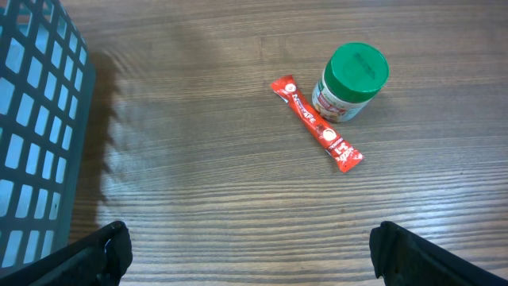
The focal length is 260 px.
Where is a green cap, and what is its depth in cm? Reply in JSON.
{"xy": [357, 71], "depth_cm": 28.2}
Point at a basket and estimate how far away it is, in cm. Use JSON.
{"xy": [46, 67], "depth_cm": 24.1}
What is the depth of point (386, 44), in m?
0.40
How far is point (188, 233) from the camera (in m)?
0.30
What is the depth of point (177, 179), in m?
0.32
